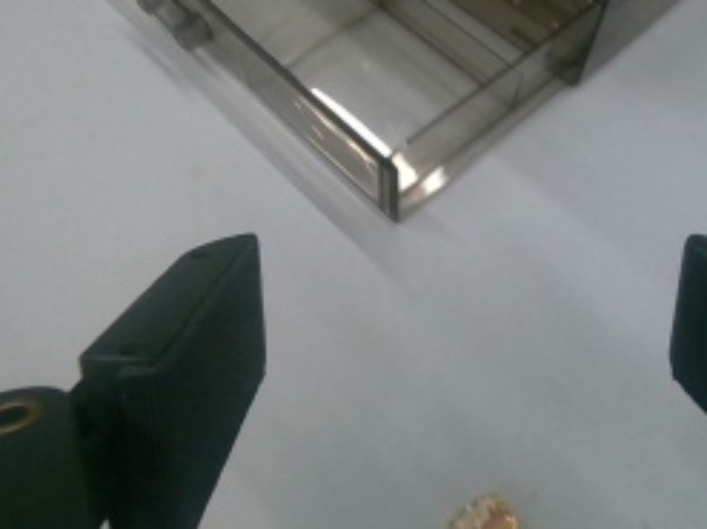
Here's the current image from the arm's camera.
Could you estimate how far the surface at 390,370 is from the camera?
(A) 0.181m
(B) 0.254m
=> (A)
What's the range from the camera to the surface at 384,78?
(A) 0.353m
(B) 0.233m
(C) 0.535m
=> (B)
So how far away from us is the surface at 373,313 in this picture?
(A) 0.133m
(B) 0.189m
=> (B)
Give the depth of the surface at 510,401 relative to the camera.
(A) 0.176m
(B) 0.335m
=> (A)
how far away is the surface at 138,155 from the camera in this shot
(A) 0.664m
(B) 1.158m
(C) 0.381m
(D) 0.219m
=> (D)
